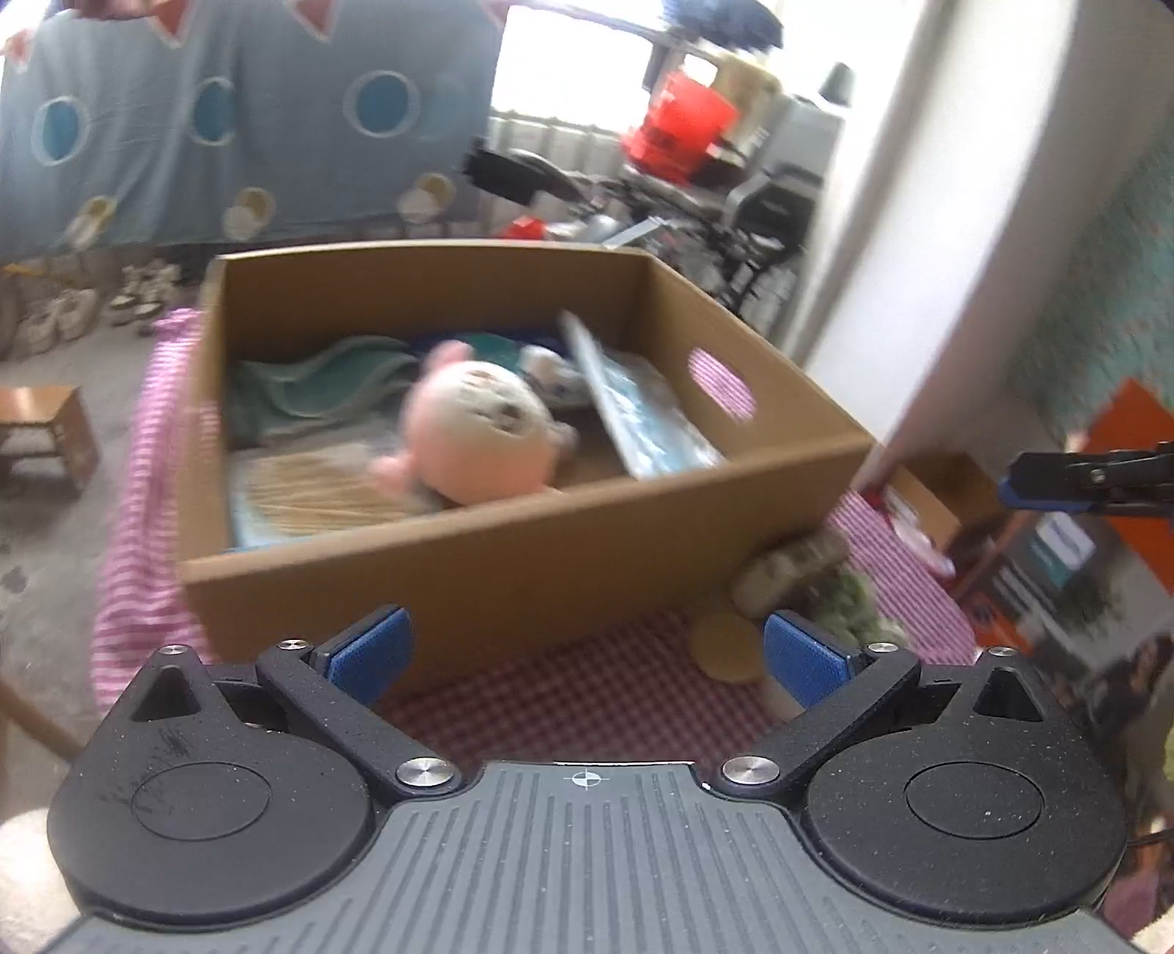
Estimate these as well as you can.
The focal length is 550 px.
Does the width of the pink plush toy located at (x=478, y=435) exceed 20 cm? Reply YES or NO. NO.
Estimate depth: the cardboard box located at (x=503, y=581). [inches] 7.8 in.
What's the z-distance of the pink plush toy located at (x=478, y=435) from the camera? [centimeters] 27.8 cm.
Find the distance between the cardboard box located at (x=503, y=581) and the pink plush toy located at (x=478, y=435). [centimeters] 10.3 cm.
